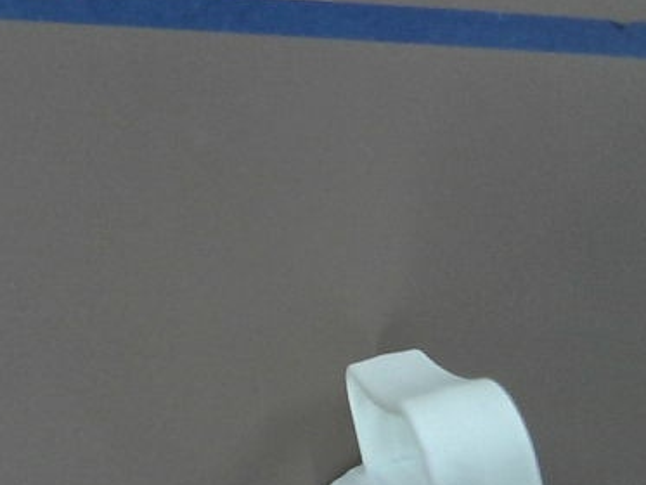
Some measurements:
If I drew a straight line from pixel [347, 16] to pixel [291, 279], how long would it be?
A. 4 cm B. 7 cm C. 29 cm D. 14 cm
B
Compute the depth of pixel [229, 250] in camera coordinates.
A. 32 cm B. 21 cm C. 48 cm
B
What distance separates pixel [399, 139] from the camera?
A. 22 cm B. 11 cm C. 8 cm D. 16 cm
A
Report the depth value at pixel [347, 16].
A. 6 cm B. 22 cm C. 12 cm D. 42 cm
B
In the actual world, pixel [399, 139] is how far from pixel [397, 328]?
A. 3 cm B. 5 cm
B
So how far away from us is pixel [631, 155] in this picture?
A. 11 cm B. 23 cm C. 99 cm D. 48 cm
B
